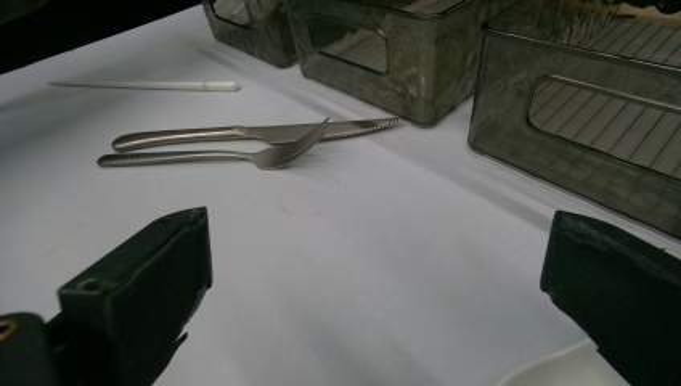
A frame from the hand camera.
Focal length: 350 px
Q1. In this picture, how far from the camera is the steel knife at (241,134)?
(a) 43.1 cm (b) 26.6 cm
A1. (b) 26.6 cm

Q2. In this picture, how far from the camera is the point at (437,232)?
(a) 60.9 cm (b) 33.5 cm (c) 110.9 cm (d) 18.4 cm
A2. (d) 18.4 cm

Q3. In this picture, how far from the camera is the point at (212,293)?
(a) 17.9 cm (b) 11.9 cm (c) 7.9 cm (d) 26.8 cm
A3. (a) 17.9 cm

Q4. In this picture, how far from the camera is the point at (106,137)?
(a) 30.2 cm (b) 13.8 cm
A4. (a) 30.2 cm

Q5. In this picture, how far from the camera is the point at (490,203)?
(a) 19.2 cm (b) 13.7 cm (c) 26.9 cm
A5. (a) 19.2 cm

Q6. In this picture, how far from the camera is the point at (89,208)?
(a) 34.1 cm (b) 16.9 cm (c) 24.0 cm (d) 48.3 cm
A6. (c) 24.0 cm

